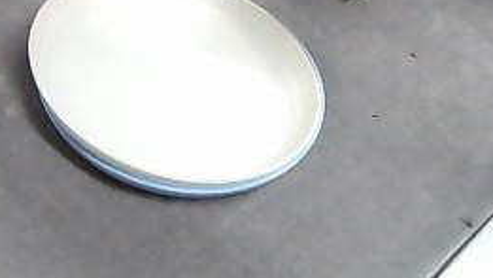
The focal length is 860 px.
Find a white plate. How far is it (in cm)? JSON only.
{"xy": [172, 80], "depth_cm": 59.9}
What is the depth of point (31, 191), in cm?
53.7
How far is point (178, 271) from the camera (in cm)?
52.2
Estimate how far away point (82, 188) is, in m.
0.545
